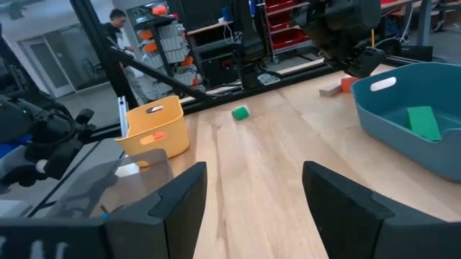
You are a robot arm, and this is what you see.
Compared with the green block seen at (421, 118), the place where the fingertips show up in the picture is lower.
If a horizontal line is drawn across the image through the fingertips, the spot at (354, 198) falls below it.
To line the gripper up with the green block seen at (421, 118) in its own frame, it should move 27.2 cm to the right and 4.8 cm down.
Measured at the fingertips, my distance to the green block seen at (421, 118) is 36.0 cm.
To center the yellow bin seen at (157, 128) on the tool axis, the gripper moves 15.0 cm to the left and 9.4 cm down.
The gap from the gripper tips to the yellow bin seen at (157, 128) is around 36.1 cm.
